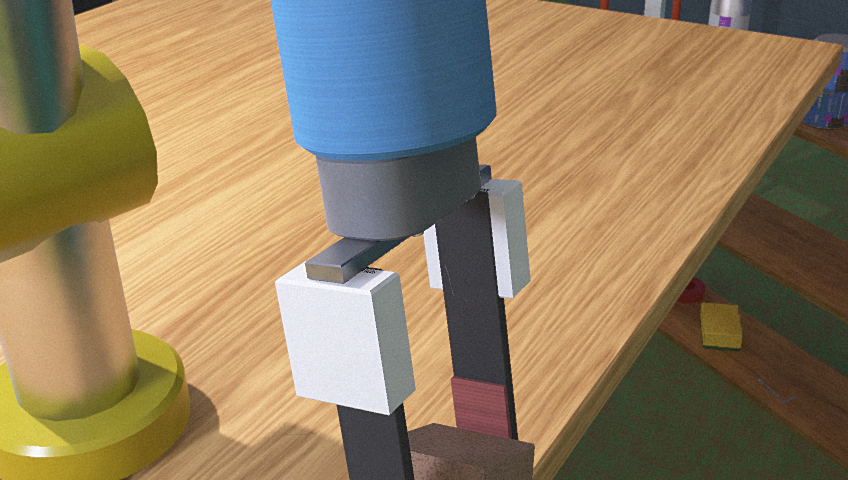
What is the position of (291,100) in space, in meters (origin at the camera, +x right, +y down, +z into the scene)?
(-0.041, -0.043, 0.306)

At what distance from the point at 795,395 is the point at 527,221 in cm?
99.5

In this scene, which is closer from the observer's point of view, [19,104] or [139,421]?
[19,104]

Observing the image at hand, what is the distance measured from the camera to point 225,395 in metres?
0.66

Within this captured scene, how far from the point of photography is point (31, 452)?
22.28 inches

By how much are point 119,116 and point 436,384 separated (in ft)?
0.89

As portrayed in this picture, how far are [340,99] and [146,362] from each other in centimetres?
39.5

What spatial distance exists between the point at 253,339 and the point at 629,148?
44.6 centimetres

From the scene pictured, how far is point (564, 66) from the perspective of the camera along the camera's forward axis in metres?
1.18

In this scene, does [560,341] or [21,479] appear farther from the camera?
[560,341]

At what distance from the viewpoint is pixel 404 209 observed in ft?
0.99

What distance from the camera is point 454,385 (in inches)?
15.46

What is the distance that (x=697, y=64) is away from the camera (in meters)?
1.17

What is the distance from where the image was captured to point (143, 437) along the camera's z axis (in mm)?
586

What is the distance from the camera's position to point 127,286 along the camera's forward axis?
2.551 feet

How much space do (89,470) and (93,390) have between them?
0.04 m

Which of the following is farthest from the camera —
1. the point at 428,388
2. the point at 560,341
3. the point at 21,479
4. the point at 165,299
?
the point at 165,299

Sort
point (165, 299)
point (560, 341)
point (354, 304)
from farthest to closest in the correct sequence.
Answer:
1. point (165, 299)
2. point (560, 341)
3. point (354, 304)

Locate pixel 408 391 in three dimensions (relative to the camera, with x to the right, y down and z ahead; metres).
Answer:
(-0.005, 0.047, 0.308)

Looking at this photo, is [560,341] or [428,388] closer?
[428,388]

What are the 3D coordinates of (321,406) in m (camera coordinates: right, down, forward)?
(-0.066, 0.108, 0.646)

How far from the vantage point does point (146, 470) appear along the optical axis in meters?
0.60

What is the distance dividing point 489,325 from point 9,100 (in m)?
0.27
